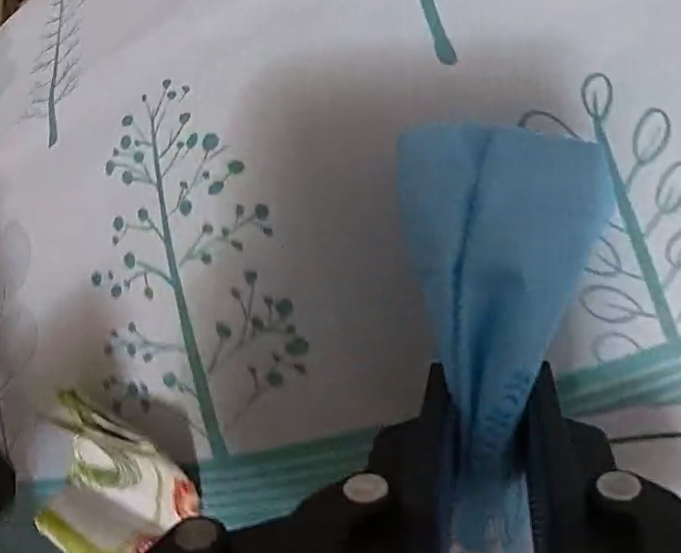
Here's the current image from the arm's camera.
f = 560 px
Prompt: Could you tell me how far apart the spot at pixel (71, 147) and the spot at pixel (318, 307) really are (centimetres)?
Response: Just about 13.6 centimetres.

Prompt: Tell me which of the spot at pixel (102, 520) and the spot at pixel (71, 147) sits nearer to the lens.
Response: The spot at pixel (102, 520), I think.

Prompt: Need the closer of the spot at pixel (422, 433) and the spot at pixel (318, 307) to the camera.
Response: Going with the spot at pixel (422, 433).

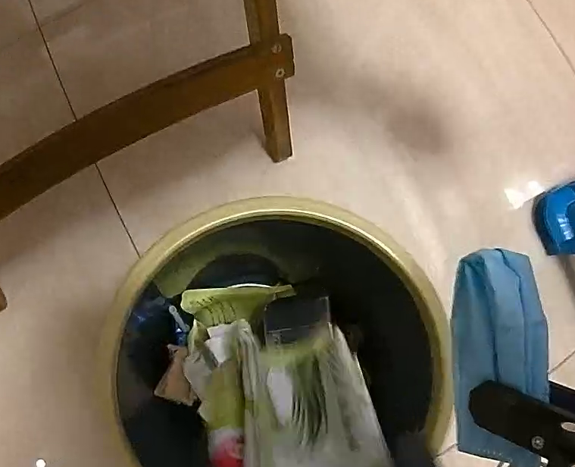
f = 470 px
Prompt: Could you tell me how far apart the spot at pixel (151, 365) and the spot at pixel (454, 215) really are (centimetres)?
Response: Just about 42.2 centimetres.

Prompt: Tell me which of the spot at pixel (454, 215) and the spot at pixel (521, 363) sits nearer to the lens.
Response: The spot at pixel (521, 363), I think.

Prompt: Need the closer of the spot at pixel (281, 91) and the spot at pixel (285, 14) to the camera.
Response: Going with the spot at pixel (281, 91).

